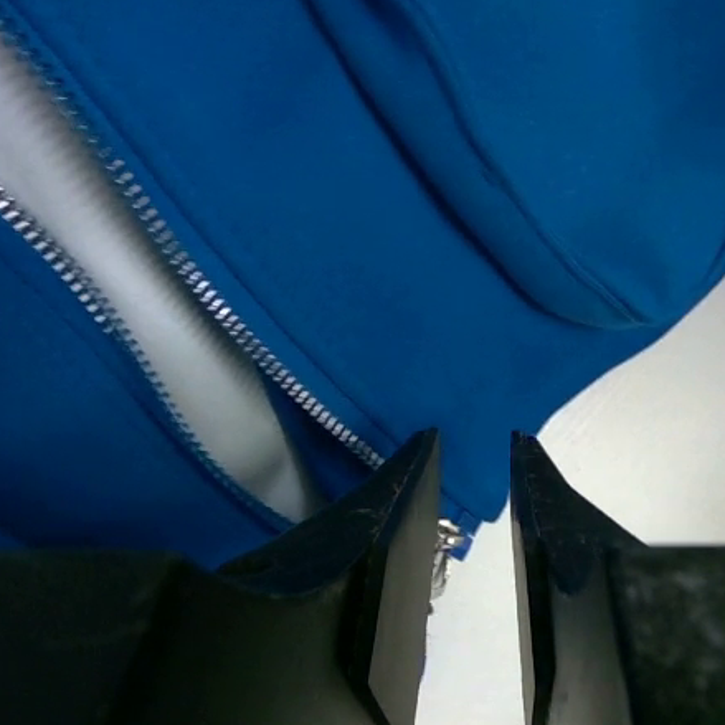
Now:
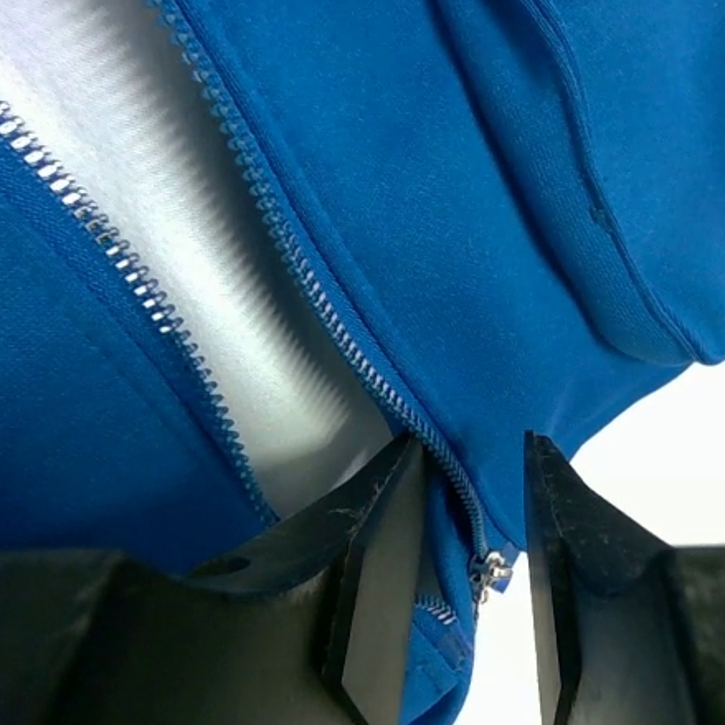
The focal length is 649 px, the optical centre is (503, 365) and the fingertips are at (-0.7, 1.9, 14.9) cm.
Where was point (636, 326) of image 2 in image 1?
[558, 287]
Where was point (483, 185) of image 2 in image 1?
[378, 158]
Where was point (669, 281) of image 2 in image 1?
[597, 242]
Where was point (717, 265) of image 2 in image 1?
[660, 223]
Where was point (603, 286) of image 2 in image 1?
[512, 249]
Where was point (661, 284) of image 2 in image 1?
[585, 245]
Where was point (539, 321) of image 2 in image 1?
[460, 294]
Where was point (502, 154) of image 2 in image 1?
[389, 125]
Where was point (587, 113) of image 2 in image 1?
[460, 77]
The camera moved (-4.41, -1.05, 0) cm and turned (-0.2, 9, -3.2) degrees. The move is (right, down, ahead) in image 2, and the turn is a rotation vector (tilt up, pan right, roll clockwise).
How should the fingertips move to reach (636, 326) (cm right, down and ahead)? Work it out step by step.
Same point in image 1: (558, 287)
Lens distortion: small
Without the rotation = (558, 287) rotated by (0.2, -9, 3.2) degrees = (460, 285)
Parallax in x = 460 - 636 = -176 px
Pixels from centre = 460 - 503 = -43 px
Depth = (focal length * move right - pixels from centre * move ahead) / parallax = (649 * (-4.41) - (-43) * 0) / (-176) = (-2862.09 - 0) / (-176) = -2862.09 / (-176) = 16.3 cm
Right of the camera = (x - centre x) * depth / focal length = (636 - 503) * 16.3 / 649 = 3.3 cm
Down from the camera = (y - centre y) * depth / focal length = (326 - 365) * 16.3 / 649 = -1.0 cm
From the fingertips = (right, down, depth) - fingertips = (3.3, -1.0, 16.3) - (-0.7, 1.9, 14.9) = (4.0, -2.9, 1.4) cm
Is that point where the fingertips would close? no
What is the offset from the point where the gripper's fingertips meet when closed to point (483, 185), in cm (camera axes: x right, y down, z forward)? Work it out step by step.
Same point in image 1: (378, 158)
Lens distortion: small
Without the rotation = (378, 158) rotated by (0.2, -9, 3.2) degrees = (281, 137)
Parallax in x = 281 - 483 = -202 px
Pixels from centre = 281 - 503 = -222 px
Depth = (focal length * move right - pixels from centre * move ahead) / parallax = (649 * (-4.41) - (-222) * 0) / (-202) = (-2862.09 - 0) / (-202) = -2862.09 / (-202) = 14.2 cm
Right of the camera = (x - centre x) * depth / focal length = (483 - 503) * 14.2 / 649 = -0.4 cm
Down from the camera = (y - centre y) * depth / focal length = (185 - 365) * 14.2 / 649 = -3.9 cm
From the fingertips = (right, down, depth) - fingertips = (-0.4, -3.9, 14.2) - (-0.7, 1.9, 14.9) = (0.3, -5.8, -0.7) cm
Is that point where the fingertips would close? no
